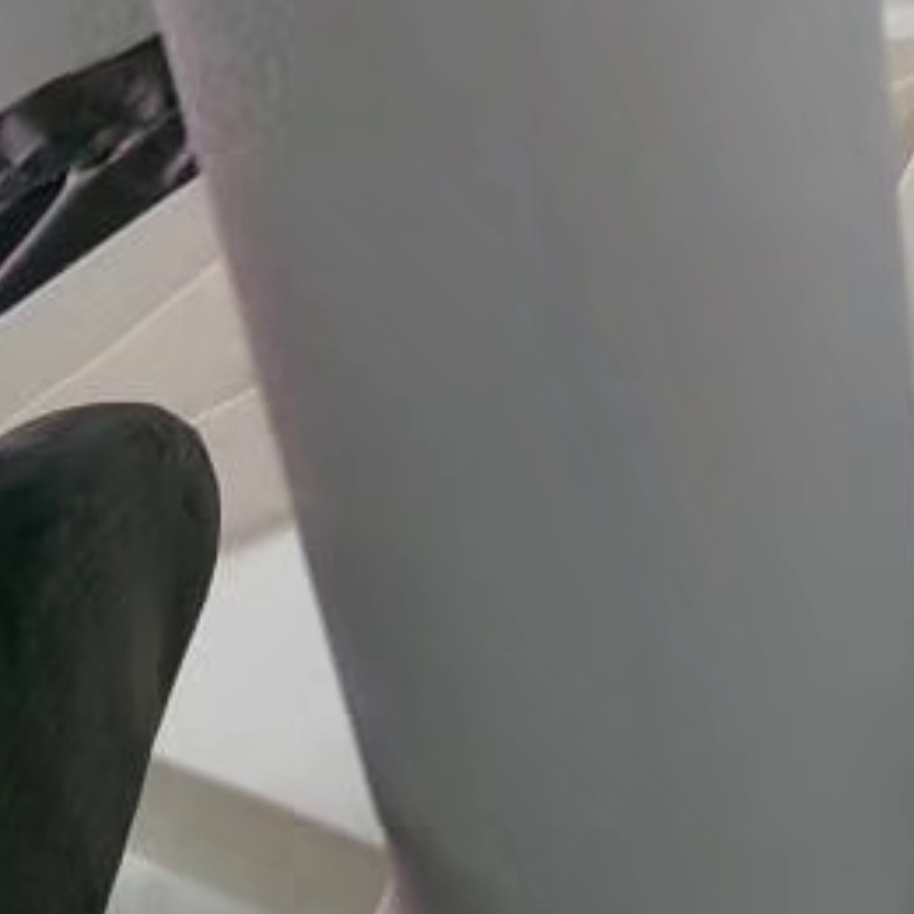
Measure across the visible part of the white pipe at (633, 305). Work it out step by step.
Real span ≈ 4.0 cm
Edge pixels: (261, 360), (898, 266)
Apparent span = sqrt((898 - 261)^2 + (360 - 266)^2) = 644 px
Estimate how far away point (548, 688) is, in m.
0.08
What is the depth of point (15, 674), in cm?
7.1
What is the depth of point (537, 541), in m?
0.08
